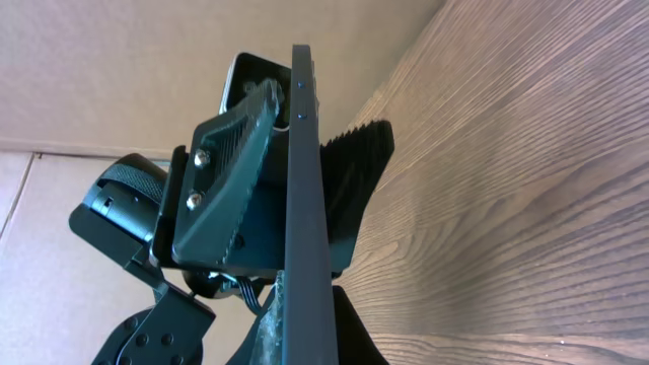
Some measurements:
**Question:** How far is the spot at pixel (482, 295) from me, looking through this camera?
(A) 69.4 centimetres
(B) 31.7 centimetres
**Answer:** B

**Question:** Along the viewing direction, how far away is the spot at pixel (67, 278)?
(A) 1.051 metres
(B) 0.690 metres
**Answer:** B

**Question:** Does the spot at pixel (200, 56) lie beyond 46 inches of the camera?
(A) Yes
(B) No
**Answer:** B

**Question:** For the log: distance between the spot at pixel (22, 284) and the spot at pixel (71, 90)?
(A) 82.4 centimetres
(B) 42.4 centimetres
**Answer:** B

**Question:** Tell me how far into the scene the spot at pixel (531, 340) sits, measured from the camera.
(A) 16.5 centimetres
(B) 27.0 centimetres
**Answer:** B

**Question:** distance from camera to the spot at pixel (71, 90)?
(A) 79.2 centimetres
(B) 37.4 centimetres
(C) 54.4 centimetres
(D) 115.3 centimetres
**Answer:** C

